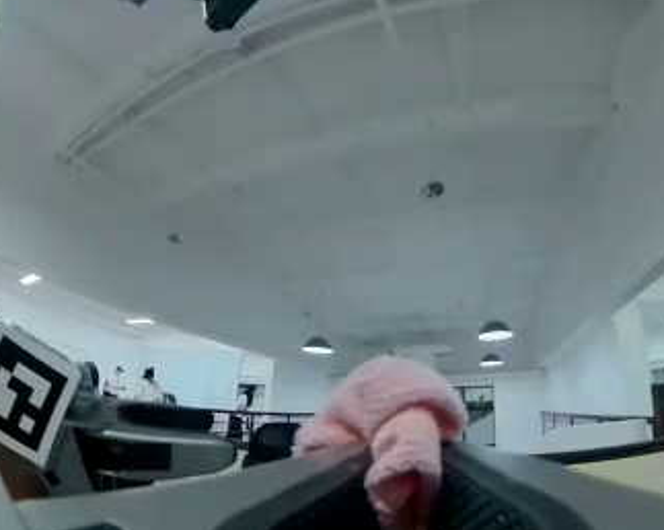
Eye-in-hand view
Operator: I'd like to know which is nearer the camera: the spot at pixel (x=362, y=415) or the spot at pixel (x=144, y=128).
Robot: the spot at pixel (x=362, y=415)
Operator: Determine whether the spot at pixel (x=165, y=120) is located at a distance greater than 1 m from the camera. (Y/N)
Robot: Y
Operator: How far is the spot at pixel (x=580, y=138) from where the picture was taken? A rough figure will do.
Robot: 2.3 m
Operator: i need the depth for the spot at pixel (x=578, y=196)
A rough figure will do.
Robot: 2.8 m
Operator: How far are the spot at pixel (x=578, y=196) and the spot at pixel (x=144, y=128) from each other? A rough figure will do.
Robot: 4.8 m
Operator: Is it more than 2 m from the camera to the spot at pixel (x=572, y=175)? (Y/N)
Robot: Y
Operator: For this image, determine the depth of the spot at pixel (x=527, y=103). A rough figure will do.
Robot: 2.2 m
